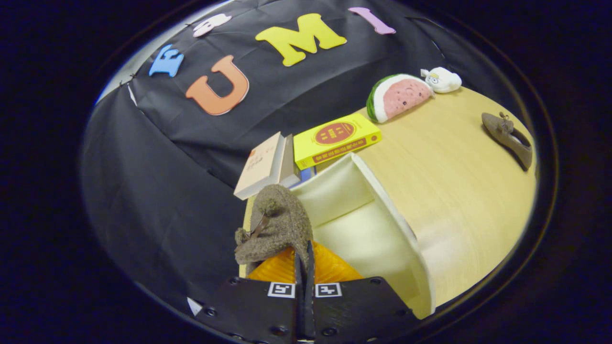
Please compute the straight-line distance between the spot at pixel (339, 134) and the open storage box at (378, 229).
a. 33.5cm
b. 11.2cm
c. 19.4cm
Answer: a
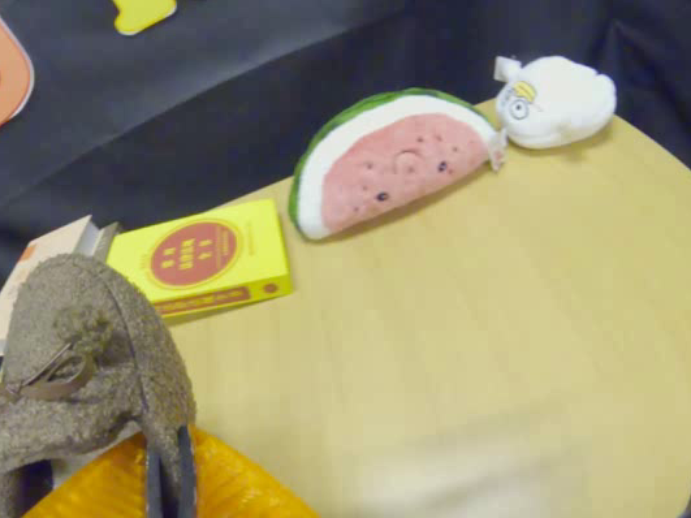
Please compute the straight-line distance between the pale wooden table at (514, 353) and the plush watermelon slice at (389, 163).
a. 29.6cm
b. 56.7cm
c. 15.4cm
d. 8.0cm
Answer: a
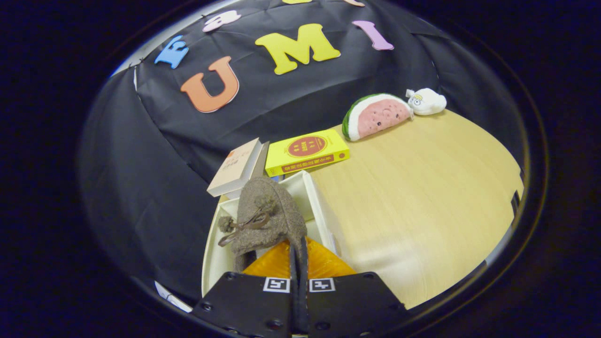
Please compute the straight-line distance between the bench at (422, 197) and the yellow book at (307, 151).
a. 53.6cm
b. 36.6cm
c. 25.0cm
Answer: b
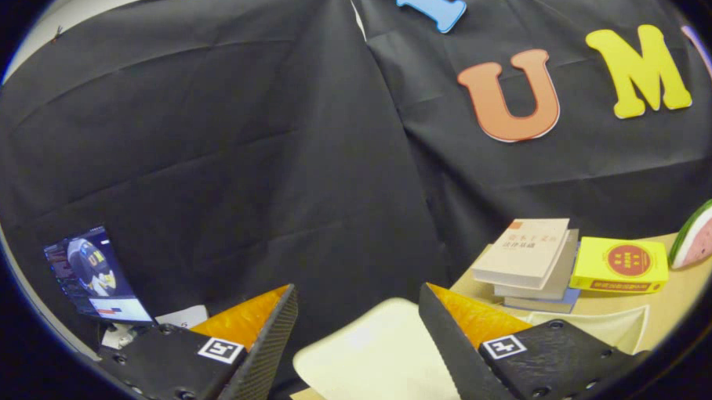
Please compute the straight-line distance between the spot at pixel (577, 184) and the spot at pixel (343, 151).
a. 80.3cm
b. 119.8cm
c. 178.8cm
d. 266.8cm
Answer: a
